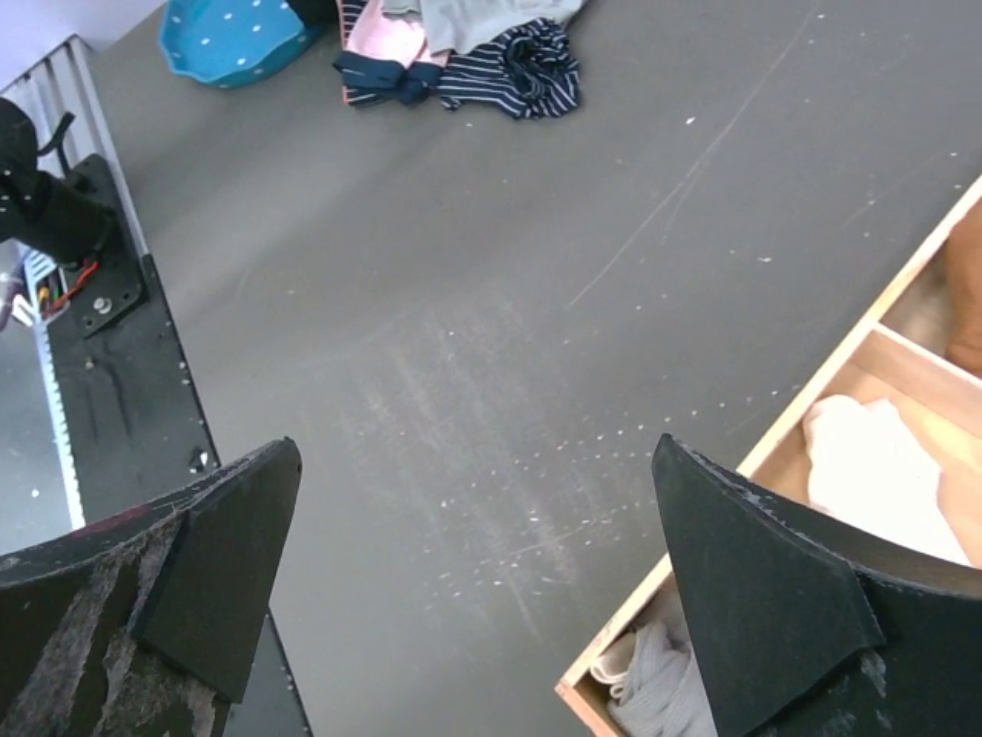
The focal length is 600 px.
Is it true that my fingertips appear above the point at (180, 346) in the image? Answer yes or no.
No.
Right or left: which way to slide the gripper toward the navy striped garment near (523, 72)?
Right.
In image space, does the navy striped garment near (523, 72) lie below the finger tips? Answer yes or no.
No.
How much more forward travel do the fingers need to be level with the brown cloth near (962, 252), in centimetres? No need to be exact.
13 cm.
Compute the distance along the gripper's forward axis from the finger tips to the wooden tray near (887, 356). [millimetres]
108 mm.
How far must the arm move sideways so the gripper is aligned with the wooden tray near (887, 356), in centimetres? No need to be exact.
Right: 19 cm.
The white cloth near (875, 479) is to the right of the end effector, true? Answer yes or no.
Yes.
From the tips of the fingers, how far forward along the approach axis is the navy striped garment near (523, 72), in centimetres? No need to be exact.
35 cm.
